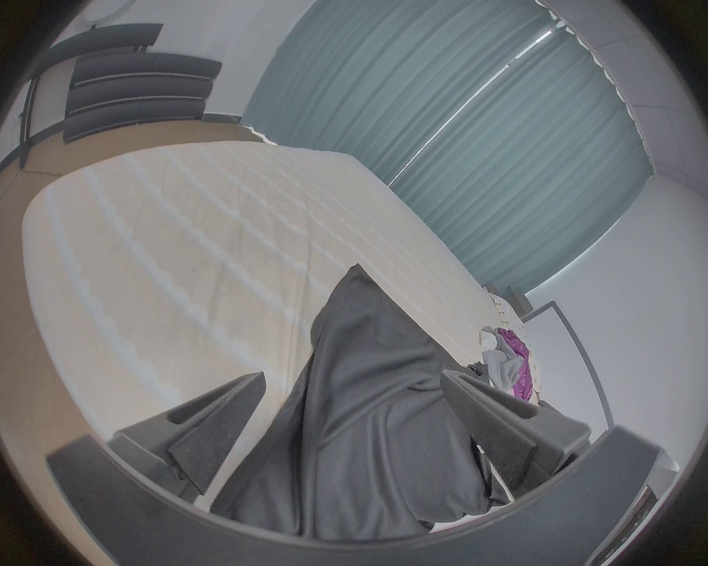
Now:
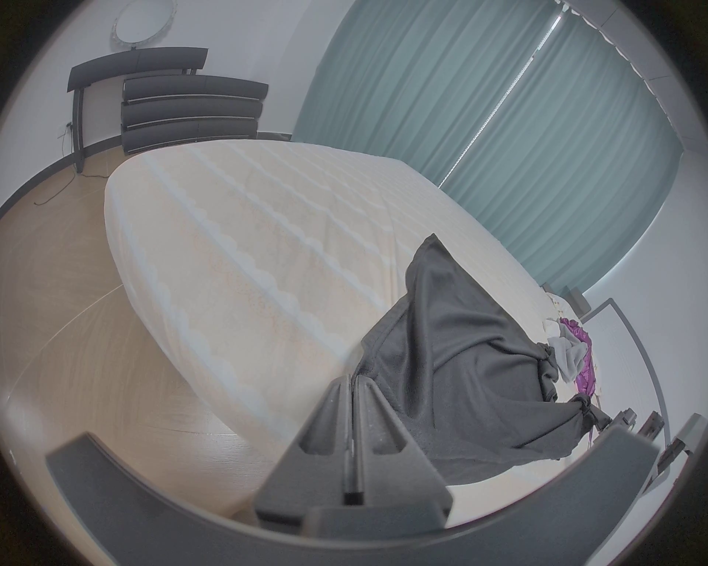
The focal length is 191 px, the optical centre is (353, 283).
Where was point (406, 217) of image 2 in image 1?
[333, 239]
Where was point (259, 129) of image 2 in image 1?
[206, 111]
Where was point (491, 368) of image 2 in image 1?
[406, 416]
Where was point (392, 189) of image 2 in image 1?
[326, 198]
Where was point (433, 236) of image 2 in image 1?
[357, 266]
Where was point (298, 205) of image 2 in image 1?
[190, 251]
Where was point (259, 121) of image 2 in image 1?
[207, 102]
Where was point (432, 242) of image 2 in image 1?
[356, 274]
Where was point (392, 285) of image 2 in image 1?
[291, 348]
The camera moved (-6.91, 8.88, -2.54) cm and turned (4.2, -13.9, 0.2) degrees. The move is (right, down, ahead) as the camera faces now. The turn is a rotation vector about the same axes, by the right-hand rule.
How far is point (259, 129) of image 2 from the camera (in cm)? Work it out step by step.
Match in image 1: (206, 111)
Lens distortion: too large to triangulate
Depth ≈ 148.3 cm
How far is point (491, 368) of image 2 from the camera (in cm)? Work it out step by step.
Match in image 1: (406, 416)
Lens distortion: too large to triangulate
Depth ≈ 22.3 cm
